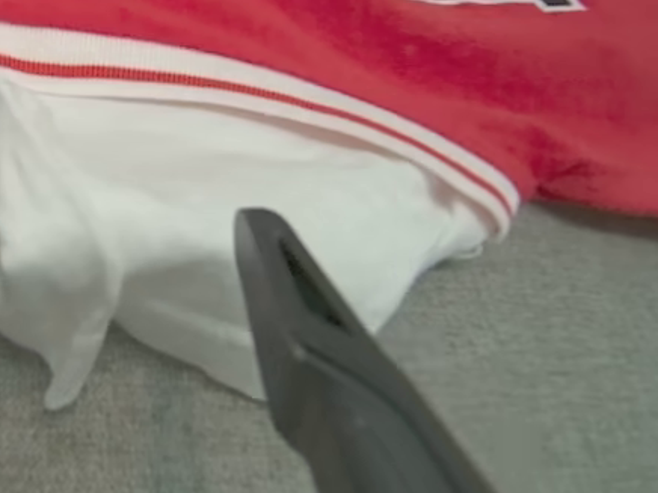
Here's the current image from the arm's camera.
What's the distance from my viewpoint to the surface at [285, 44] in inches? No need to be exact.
7 in
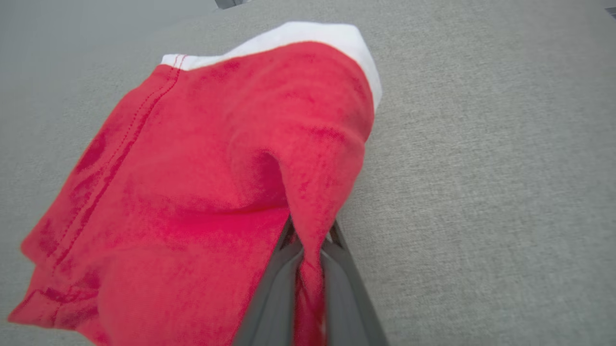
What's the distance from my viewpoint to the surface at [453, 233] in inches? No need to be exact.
5 in
